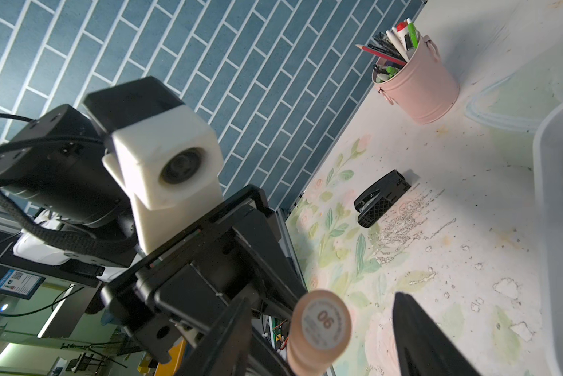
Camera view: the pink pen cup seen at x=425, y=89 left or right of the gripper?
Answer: Right.
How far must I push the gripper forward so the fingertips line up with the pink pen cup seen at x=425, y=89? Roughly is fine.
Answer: Approx. 34 cm.
